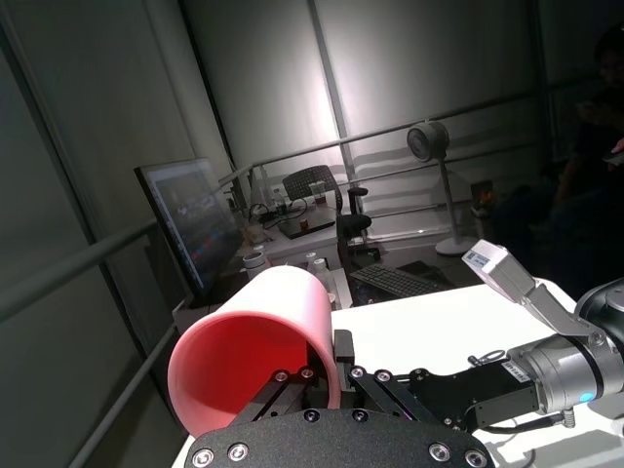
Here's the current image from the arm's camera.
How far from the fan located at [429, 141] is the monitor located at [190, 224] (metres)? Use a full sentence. The monitor located at [190, 224] and the fan located at [429, 141] sit about 2.011 m from each other.
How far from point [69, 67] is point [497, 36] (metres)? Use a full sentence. Point [497, 36] and point [69, 67] sit about 2.722 m from each other.
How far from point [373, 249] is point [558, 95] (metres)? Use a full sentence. Point [558, 95] and point [373, 249] sit about 1.811 m from each other.
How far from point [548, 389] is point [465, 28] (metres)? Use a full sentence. Point [465, 28] and point [548, 389] sit about 3.052 m from each other.
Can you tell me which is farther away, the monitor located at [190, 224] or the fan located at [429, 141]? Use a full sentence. Comparing how far the monitor located at [190, 224] and the fan located at [429, 141] are from the camera, the farther is the fan.
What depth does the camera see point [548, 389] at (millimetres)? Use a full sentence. In this image, the depth of point [548, 389] is roughly 305 mm.
